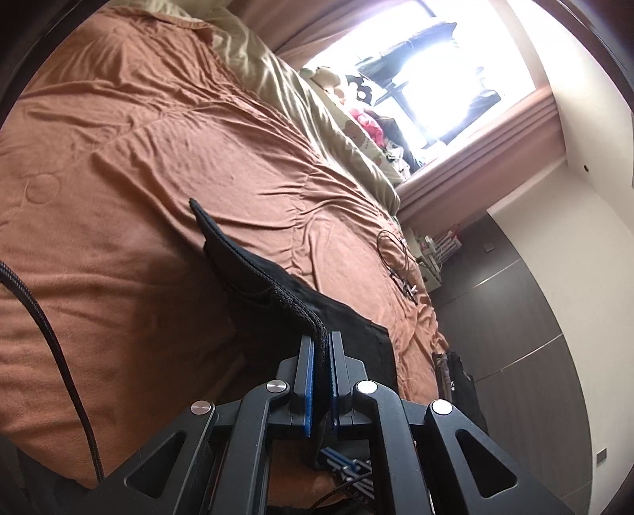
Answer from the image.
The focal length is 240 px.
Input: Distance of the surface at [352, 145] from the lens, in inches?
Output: 45.4 inches
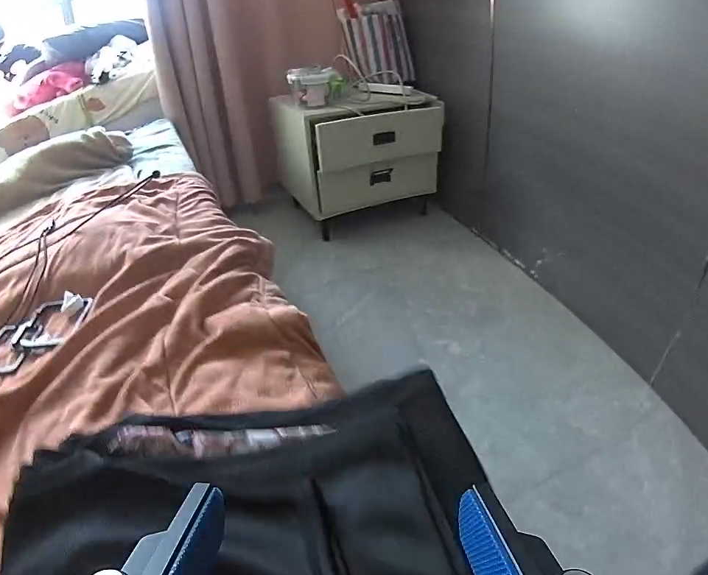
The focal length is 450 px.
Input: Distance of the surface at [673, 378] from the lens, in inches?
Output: 38.9 inches
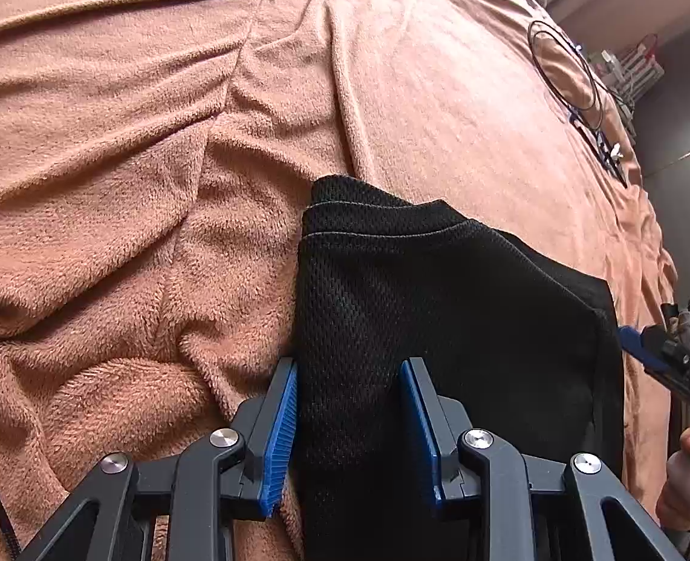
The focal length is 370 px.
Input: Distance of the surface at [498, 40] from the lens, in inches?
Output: 15.0 inches
